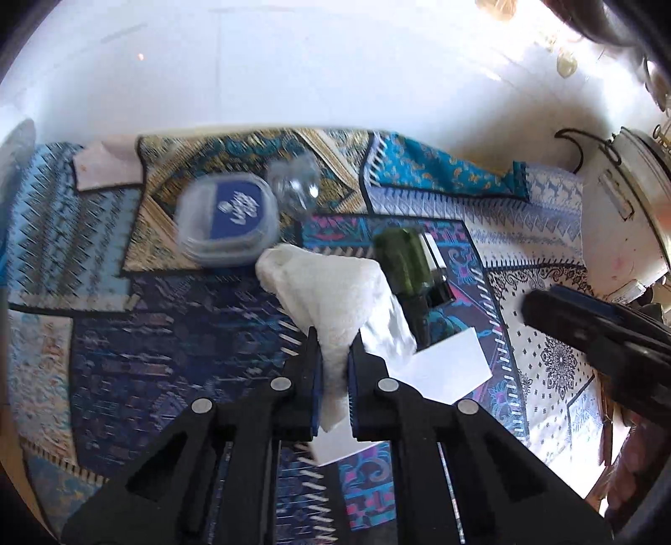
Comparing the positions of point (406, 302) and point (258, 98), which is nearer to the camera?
point (406, 302)

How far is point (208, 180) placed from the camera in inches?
6.53

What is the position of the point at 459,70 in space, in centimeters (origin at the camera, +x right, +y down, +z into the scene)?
(12.6, -20.3, 17.9)

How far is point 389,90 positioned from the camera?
0.204m

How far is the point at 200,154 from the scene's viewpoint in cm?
19.6

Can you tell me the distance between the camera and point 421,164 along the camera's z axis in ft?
0.900

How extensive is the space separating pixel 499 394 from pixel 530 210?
0.228m

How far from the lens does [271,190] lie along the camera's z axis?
185 millimetres

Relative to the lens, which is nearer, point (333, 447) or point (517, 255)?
point (333, 447)

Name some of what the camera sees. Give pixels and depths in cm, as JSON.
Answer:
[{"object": "white tissue", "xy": [331, 294], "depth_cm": 10.8}, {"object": "green bottle", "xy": [405, 260], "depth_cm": 17.7}]

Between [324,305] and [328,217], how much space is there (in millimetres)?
146

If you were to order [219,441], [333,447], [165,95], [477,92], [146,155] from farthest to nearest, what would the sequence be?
1. [477,92]
2. [146,155]
3. [165,95]
4. [333,447]
5. [219,441]

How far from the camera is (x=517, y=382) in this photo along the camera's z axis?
0.638 ft

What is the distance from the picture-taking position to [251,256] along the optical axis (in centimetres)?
15.7

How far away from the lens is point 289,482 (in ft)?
0.410

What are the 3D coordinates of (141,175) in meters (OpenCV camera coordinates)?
(-0.199, -0.097, 0.195)

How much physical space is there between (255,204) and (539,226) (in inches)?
13.12

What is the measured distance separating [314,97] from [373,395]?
0.243 meters
